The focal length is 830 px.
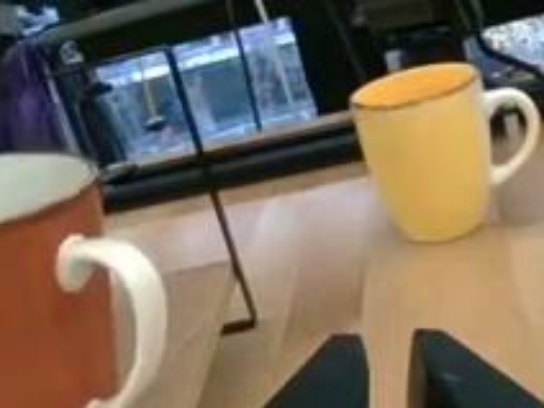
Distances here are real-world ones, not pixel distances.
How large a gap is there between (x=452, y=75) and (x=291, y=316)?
0.202 meters

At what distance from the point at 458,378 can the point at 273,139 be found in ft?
2.411

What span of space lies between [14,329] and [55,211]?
50mm

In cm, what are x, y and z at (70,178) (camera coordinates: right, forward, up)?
(-8.3, 34.7, 1.0)

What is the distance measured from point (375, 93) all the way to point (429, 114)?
8.1 centimetres

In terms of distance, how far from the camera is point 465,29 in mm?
688

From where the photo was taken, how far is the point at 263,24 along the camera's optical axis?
1.080 meters

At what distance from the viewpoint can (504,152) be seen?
66.1 centimetres

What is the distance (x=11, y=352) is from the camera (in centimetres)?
32.6

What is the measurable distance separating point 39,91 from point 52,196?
0.130 meters

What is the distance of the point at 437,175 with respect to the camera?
1.721 feet

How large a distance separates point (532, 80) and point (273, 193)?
0.846ft

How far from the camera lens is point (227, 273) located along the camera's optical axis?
490mm

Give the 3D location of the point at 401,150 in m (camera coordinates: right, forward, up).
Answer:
(0.082, 0.524, 0.034)

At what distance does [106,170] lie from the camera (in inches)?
34.99

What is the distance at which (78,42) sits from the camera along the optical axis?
1.161 m

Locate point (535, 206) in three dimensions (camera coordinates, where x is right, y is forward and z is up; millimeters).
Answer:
(177, 551, -2)

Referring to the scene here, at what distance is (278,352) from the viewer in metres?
0.469
